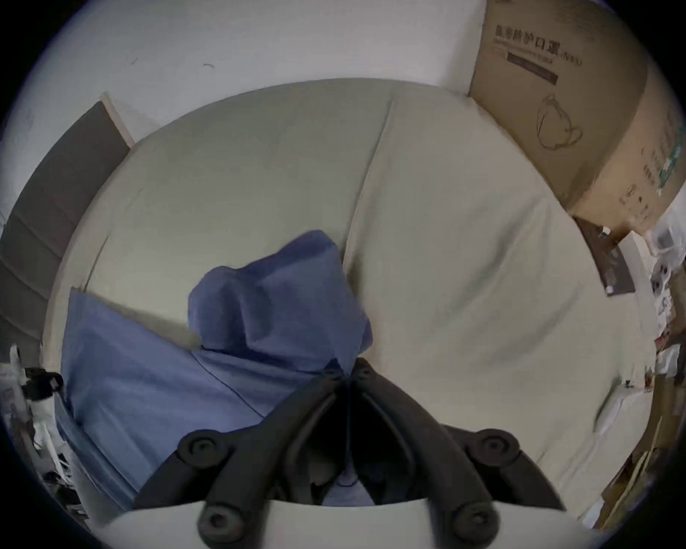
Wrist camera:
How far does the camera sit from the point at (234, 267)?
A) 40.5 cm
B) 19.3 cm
B) 19.3 cm
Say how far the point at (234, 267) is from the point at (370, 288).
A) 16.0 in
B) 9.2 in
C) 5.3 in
C) 5.3 in
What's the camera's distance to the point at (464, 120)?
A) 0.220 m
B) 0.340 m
B) 0.340 m
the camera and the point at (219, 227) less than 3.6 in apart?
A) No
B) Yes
A) No
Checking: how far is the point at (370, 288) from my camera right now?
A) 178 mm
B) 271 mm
A) 178 mm
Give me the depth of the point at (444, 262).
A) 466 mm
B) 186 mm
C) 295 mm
B) 186 mm
